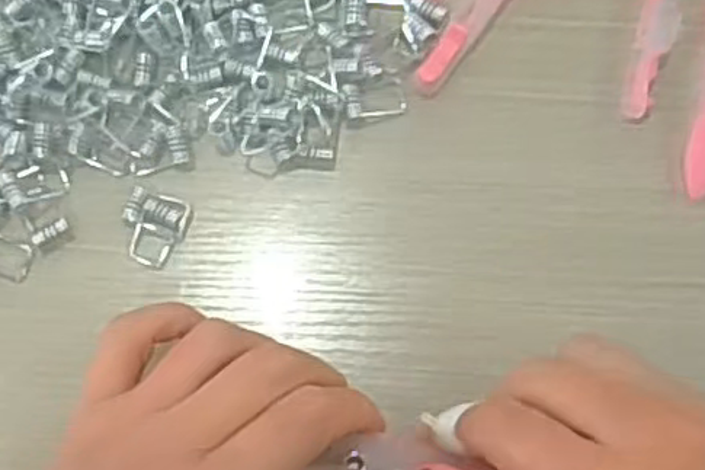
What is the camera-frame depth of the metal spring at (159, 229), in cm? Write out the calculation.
Opposite edges: (167, 195), (143, 266)
True size parallel to the image plane ~ 2.7 cm
Size in the image = sqrt((167 - 143)**2 + (266 - 195)**2) = 75 px
Focal length ~ 870 px
Distance from the camera = focal length * true size / size in the image = 870 * 2.7 / 75 = 31.3 cm
